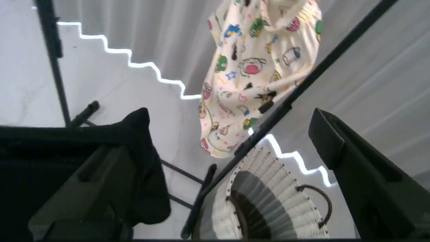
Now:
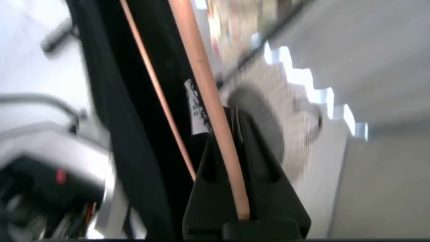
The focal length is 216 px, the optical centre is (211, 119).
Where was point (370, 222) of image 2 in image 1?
out of view
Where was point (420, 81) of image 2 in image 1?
[402, 149]
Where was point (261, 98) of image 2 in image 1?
[260, 186]
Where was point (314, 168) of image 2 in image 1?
out of view
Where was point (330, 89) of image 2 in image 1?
[321, 164]
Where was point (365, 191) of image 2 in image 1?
out of view
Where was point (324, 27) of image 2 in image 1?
[303, 111]
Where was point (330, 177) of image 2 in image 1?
out of view
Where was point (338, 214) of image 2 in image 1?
out of view
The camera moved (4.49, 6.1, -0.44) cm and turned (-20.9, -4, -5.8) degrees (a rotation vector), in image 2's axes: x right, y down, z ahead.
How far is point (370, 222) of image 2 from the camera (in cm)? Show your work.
Match in image 1: out of view, so can't triangulate
Depth by eye: about 112.0 cm
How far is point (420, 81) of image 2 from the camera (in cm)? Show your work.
Match in image 1: (402, 149)
Lens distortion: too large to triangulate
Depth by eye: about 105.2 cm
